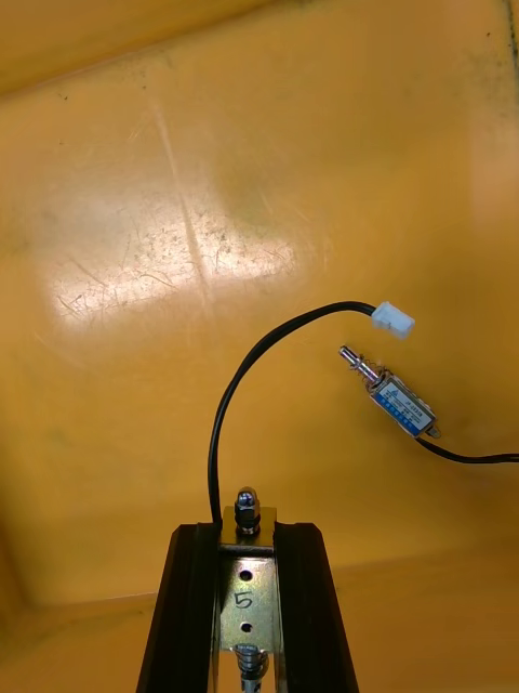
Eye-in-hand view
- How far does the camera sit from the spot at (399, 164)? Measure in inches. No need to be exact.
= 7
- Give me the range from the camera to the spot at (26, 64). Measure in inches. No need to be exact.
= 7
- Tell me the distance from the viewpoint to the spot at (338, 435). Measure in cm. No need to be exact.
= 21
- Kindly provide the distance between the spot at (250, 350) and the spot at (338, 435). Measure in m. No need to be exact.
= 0.06
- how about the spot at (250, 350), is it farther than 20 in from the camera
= no
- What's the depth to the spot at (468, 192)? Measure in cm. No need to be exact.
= 18
